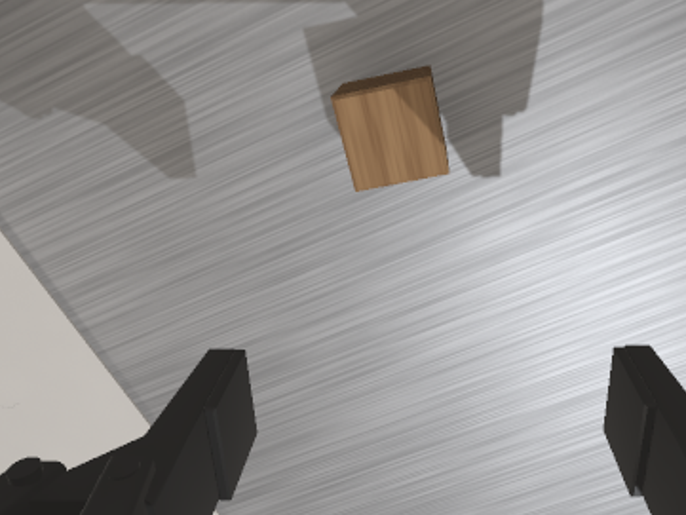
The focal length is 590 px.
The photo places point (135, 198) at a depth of 0.196 metres.
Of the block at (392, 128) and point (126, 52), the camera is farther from point (126, 52).
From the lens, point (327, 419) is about 0.224 metres away.
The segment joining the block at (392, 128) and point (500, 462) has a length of 0.142 metres.
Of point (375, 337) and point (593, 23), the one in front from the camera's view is point (593, 23).
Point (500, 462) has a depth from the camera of 0.223 metres.
